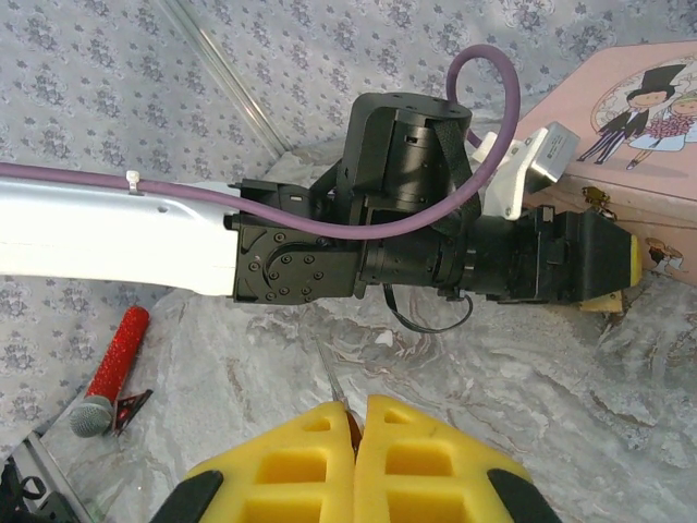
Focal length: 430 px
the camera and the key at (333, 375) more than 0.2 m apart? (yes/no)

yes

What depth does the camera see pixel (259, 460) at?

The camera is separated from pixel (259, 460) by 0.068 m.

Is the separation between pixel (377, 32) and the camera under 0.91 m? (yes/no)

yes

